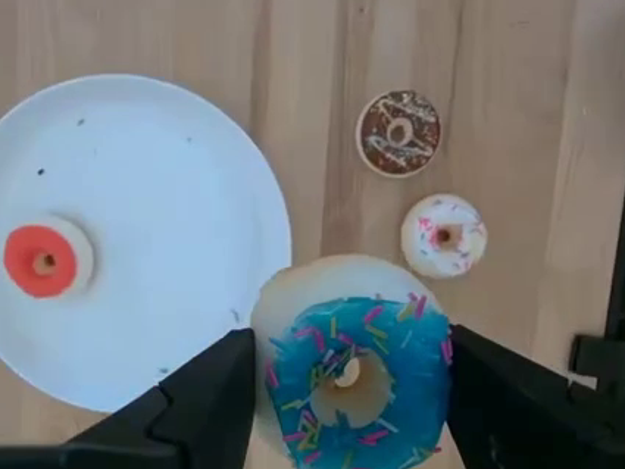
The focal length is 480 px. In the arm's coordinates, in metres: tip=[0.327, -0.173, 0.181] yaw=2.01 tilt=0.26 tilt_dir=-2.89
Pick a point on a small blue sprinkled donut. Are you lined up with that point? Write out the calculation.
Small blue sprinkled donut: pixel (356, 382)
Going straight down, the gripper lands at: (341, 337)
Offset right in the image ~ 0.002 m
Offset up in the image ~ -0.008 m
Image right, in the arm's axes = (cos(yaw), sin(yaw)) = (cos(2.01), sin(2.01)) = (-0.425, 0.905)
Image up, in the arm's axes = (-sin(yaw), cos(yaw)) = (-0.905, -0.425)
Move = offset right * image right + offset up * image up = 0.002 * (-0.425, 0.905) + (-0.008) * (-0.905, -0.425) = (0.006, 0.005) m
Goal = tip + move = (0.327, -0.173) + (0.006, 0.005) = (0.333, -0.168) m
Length of the move = sqrt(0.006**2 + 0.005**2) = 0.008 m
Lined up (within 0.02 m)? 0.008 < 0.02, so yes
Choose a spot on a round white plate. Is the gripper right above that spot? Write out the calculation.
Round white plate: pixel (163, 222)
Going straight down, the gripper lands at: (341, 337)
Offset right in the image ~ -0.082 m
Offset up in the image ~ 0.021 m
Image right, in the arm's axes = (cos(yaw), sin(yaw)) = (cos(2.01), sin(2.01)) = (-0.425, 0.905)
Image up, in the arm's axes = (-sin(yaw), cos(yaw)) = (-0.905, -0.425)
Move = offset right * image right + offset up * image up = -0.082 * (-0.425, 0.905) + 0.021 * (-0.905, -0.425) = (0.016, -0.083) m
Goal = tip + move = (0.327, -0.173) + (0.016, -0.083) = (0.343, -0.256) m
Length of the move = sqrt(0.016**2 + (-0.083)**2) = 0.085 m
Lined up (within 0.02 m)? 0.085 >= 0.02, so no
